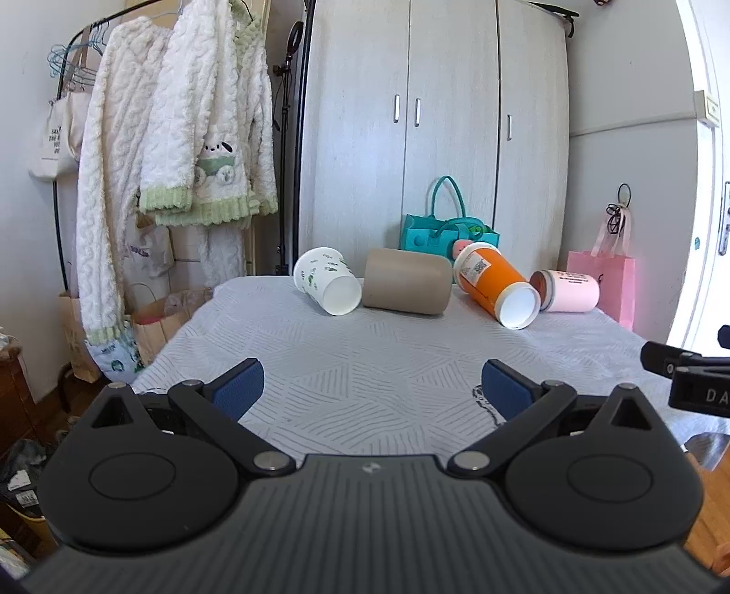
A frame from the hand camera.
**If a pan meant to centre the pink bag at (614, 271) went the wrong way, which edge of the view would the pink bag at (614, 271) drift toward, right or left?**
right

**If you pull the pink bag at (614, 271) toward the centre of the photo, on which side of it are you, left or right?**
left

